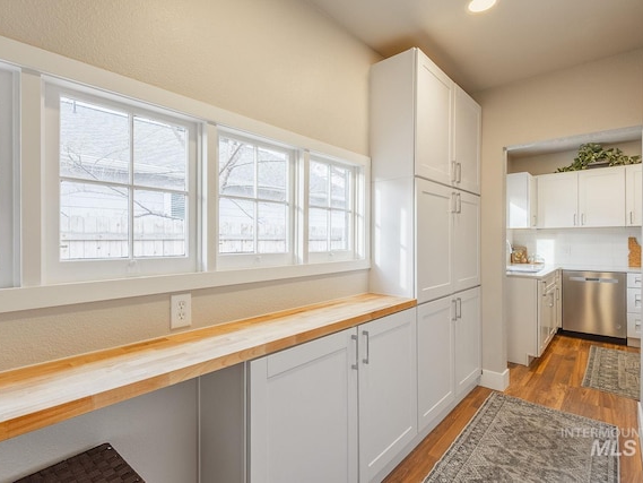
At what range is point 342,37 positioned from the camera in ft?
7.14

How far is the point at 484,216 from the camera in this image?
304 centimetres

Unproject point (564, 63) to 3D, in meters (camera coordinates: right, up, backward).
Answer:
(1.79, 1.31, -2.66)

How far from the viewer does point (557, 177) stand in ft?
15.5

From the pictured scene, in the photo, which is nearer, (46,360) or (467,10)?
(46,360)

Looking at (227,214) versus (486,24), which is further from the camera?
(486,24)

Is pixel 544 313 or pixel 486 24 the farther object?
pixel 544 313

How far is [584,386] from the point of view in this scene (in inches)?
121

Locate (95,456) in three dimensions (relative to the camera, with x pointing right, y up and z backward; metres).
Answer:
(-0.69, -0.66, -1.06)

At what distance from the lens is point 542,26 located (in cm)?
220

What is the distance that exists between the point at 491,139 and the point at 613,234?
2.92 meters

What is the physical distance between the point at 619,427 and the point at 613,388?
74 cm

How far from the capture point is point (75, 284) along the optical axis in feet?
3.55

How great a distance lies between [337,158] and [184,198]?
1.00m

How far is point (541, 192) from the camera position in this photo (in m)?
4.87

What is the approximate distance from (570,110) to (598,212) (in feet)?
7.82

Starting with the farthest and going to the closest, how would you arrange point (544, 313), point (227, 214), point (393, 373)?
point (544, 313) > point (393, 373) > point (227, 214)

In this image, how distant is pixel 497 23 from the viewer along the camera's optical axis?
216 centimetres

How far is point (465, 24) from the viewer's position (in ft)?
7.09

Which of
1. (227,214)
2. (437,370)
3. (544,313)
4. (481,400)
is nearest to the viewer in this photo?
(227,214)

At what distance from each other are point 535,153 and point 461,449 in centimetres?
451

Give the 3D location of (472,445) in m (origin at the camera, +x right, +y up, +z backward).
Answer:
(0.92, -1.24, -2.17)

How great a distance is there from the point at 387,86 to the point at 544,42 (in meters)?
1.09
